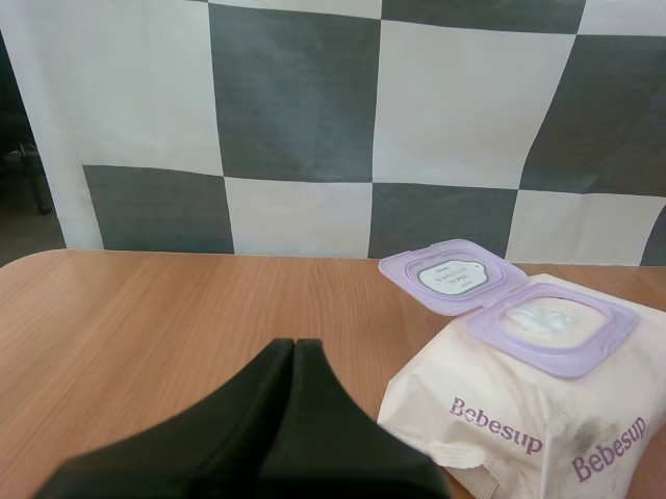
Question: Is the distance from the camera to the surface at (407, 233) greater than the distance to the surface at (592, 374)? (Y/N)
Answer: Y

Question: I want to know how far the surface at (572, 384) is from the camera. [millimeters] Leave out the unit.
Answer: 194

Question: From where this photo was taken, how far away is the surface at (495, 202) (millimeters)? Leave out the unit.
Answer: 436

Question: Guess how far the surface at (221, 72) is from the lens. [millimeters] Leave out the unit.
Answer: 378

Question: Say how far the surface at (57, 76) is from the surface at (592, 374). [millimeters] Leave out the unit.
Answer: 499

Question: how far between the surface at (495, 202) and the surface at (221, 72)
[millimeters] Leave out the unit.
Answer: 308

Question: For this image, determine the depth of the surface at (228, 26). [millimeters] Leave out the unit.
Answer: 360

Question: What's the depth to the surface at (57, 76) (millimeters)? Leave out the unit.
Answer: 389

